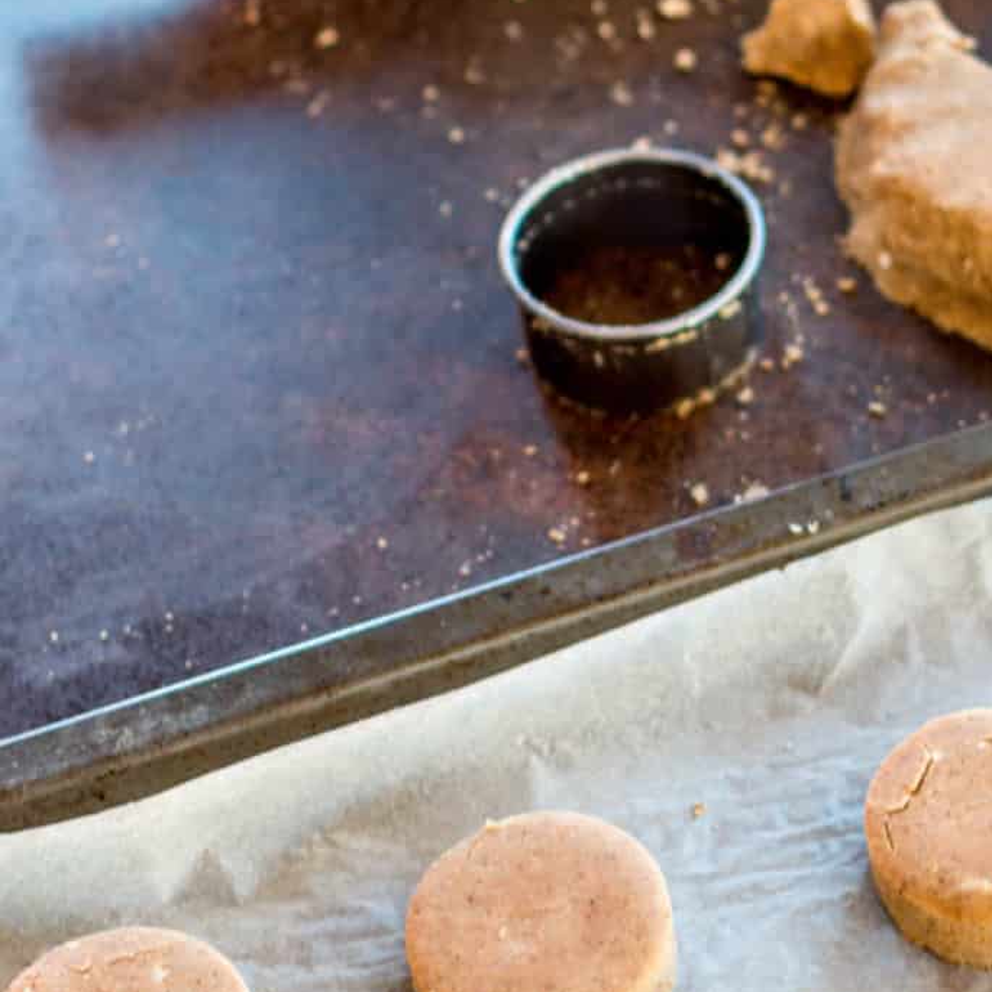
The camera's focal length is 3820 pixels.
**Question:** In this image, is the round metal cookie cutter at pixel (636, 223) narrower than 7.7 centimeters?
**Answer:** yep

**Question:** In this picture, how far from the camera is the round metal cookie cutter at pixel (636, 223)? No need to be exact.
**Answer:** Somewhere near 79 centimeters.

